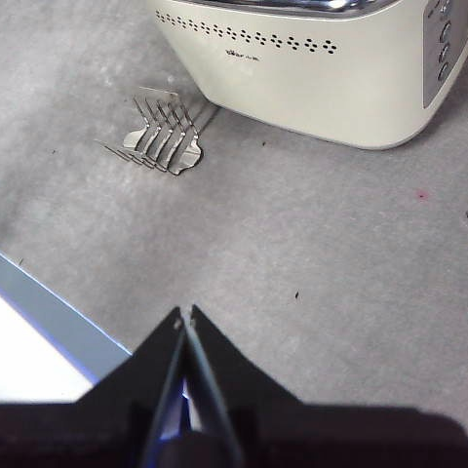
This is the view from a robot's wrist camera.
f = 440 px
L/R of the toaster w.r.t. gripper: right
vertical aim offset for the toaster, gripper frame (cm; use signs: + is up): 6.7
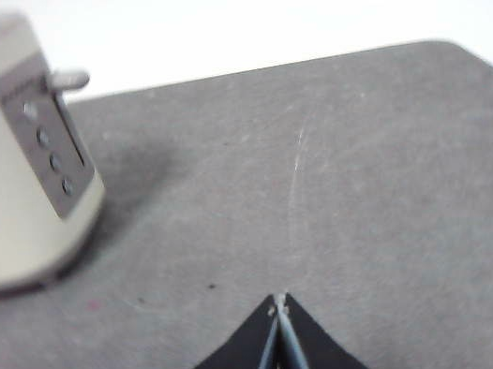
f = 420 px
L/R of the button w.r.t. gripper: left
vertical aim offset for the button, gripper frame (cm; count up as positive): 5.5
